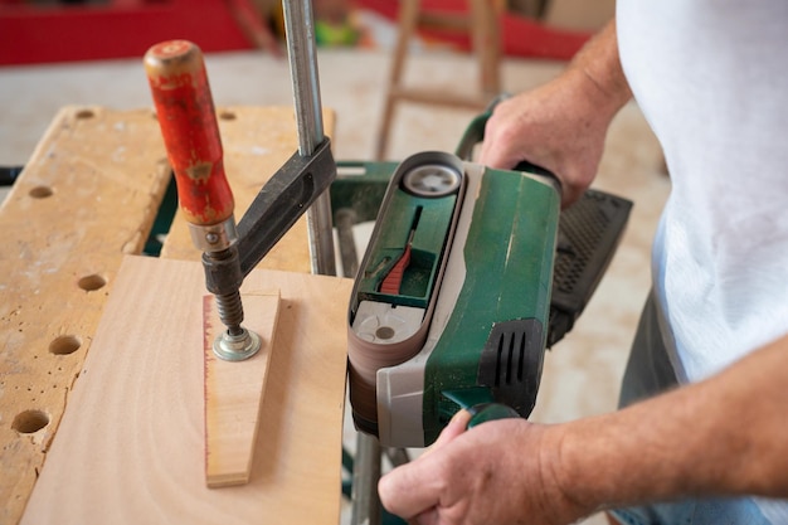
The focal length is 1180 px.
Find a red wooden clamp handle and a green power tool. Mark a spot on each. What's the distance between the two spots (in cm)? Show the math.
Red wooden clamp handle: pixel (190, 130), depth ≈ 79.5 cm
Green power tool: pixel (458, 295), depth ≈ 98.2 cm
Difference in the image plane ≈ 22.3 cm
Depth difference = 98.2 - 79.5 = 18.7 cm
Total distance = sqrt(difference in the image plane^2 + depth difference^2) = sqrt(22.3^2 + 18.7^2) = 29.1 cm
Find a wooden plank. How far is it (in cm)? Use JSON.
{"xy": [164, 411], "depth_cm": 93.2}
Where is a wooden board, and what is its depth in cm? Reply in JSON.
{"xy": [236, 389], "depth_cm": 93.6}
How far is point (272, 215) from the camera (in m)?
0.93
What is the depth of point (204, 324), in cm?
98.8
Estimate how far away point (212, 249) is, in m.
0.87
